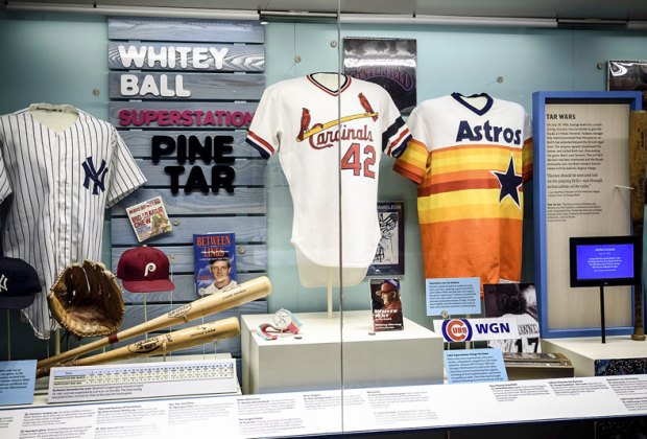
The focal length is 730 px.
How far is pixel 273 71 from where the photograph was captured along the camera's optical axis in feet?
6.75

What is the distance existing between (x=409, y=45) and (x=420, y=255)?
67 cm

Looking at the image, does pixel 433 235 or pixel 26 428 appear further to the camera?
pixel 433 235

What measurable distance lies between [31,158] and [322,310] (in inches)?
35.8

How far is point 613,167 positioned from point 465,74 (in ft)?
1.90

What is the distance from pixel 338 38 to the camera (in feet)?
7.14

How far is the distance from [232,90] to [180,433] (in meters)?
0.93

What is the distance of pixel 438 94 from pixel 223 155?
788mm

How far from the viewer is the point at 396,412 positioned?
2.12 m

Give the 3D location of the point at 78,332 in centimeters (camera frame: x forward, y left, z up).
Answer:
(194, 65, -30)

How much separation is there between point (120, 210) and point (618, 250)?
62.5 inches

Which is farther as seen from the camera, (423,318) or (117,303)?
(423,318)

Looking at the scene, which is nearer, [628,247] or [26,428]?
[26,428]

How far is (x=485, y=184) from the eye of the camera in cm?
245

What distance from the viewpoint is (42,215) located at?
1.86 metres

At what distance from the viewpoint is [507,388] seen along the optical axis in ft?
7.45

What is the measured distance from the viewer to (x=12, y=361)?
6.26 ft

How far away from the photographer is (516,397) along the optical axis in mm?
2236

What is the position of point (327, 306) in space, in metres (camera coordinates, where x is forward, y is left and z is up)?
(2.17, -0.01, -0.26)

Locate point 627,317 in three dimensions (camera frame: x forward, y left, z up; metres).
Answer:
(2.47, -1.03, -0.33)

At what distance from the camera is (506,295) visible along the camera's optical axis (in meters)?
2.41
